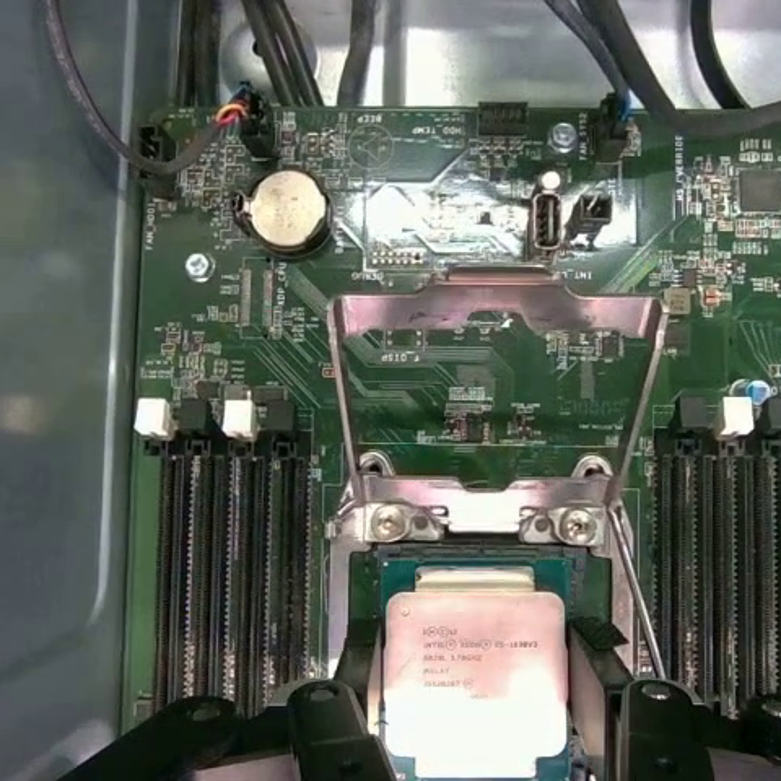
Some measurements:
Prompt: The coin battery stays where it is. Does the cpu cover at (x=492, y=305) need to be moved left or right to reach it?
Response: Left

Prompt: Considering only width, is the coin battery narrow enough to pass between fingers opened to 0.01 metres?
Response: No

